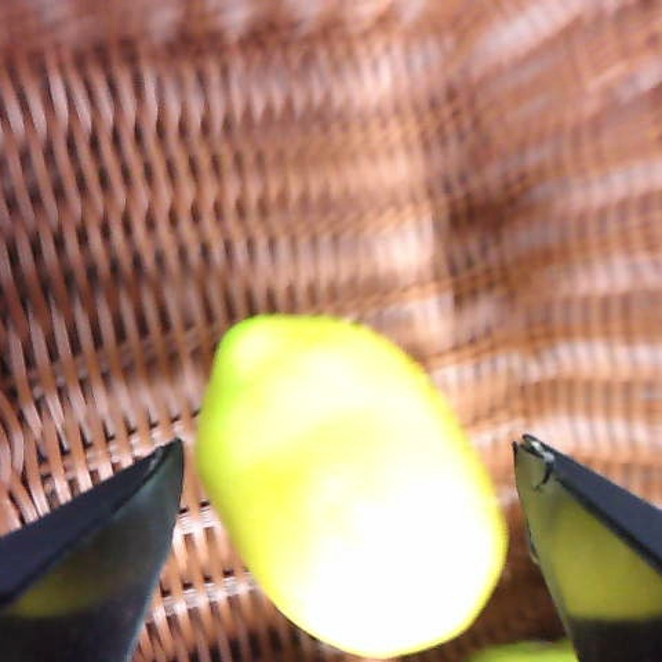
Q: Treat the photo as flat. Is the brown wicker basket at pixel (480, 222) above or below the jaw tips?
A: Above
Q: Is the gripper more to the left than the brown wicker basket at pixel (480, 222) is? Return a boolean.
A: True
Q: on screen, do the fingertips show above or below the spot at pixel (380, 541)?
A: Above
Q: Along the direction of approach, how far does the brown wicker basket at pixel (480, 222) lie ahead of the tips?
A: ~6.8 centimetres
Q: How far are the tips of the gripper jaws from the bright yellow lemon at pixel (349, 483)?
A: ~1.2 centimetres
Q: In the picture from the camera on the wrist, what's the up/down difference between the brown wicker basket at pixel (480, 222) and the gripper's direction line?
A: Up: 3.8 centimetres
